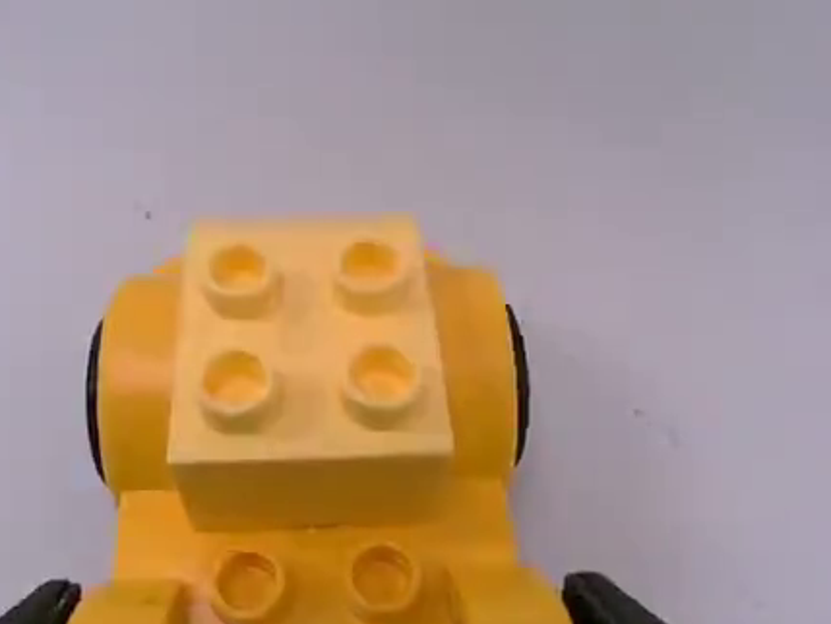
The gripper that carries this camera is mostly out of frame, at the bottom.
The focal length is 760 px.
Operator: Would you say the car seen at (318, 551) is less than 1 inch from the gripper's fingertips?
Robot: Yes
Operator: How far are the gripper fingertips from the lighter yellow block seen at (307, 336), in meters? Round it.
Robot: 0.04
